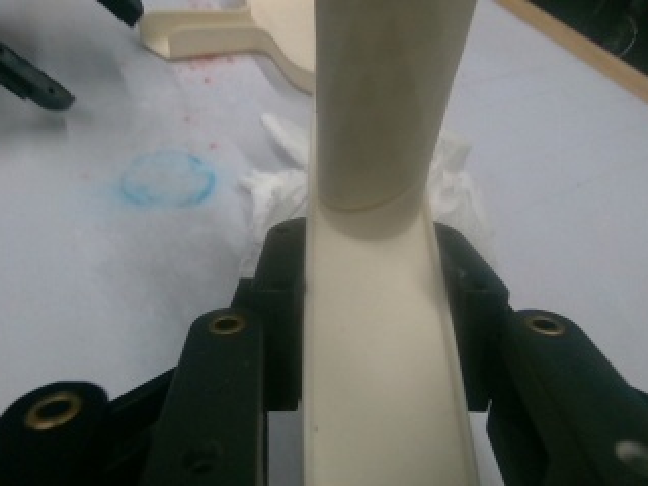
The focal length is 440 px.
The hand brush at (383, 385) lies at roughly 77 mm from the camera.
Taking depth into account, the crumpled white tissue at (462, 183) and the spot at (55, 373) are 227 mm apart.
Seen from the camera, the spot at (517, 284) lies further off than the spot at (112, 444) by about 164 mm.
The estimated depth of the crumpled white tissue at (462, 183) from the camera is 264 mm.
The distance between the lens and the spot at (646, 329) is 220 mm.
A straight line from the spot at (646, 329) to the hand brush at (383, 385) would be 211 mm long.
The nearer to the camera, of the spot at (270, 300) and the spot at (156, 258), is the spot at (270, 300).
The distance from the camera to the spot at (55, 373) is 168 mm.
